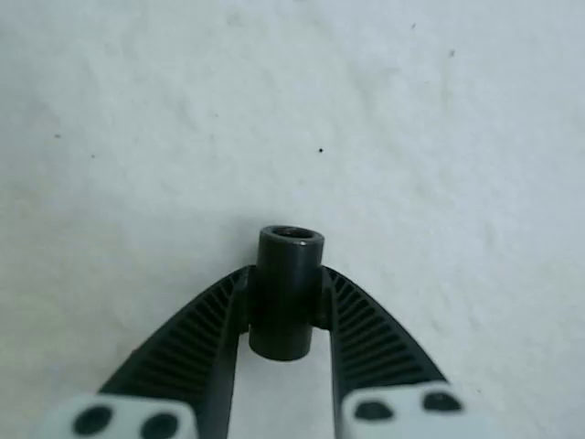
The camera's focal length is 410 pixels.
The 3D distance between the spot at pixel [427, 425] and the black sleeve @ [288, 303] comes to 0.053 m.
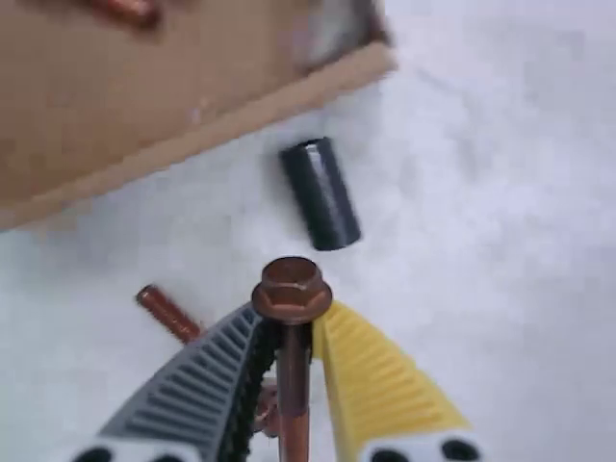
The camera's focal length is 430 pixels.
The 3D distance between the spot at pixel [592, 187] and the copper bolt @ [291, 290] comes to 0.121 m.
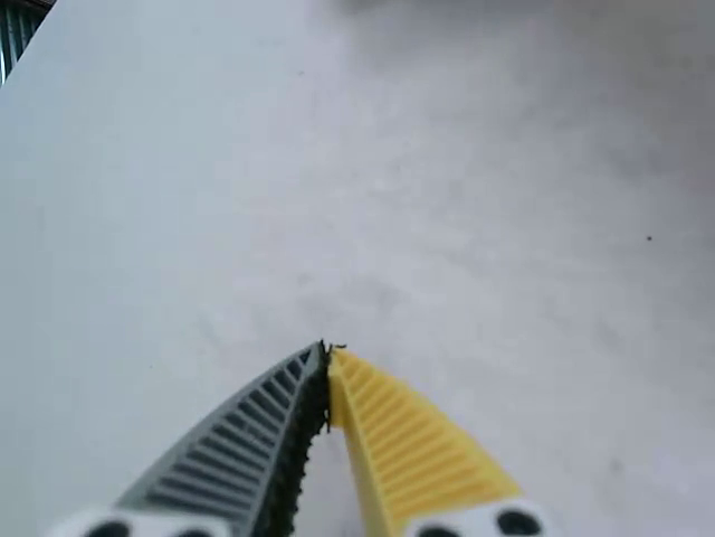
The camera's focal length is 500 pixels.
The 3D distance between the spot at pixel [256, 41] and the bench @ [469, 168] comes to 0.107 m.
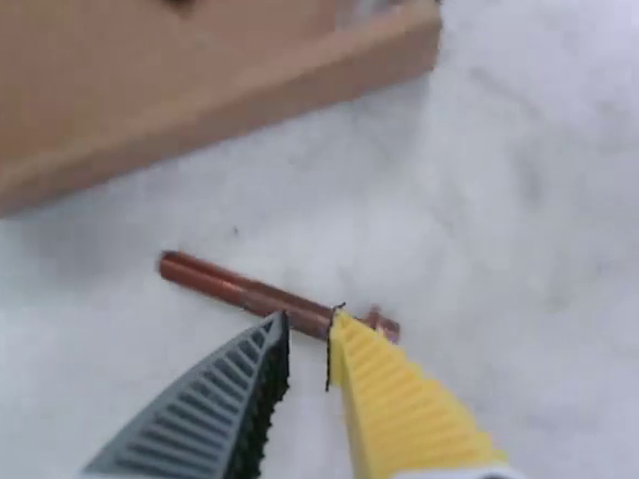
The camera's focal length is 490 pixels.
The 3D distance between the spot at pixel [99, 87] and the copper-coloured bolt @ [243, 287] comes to 0.083 m.
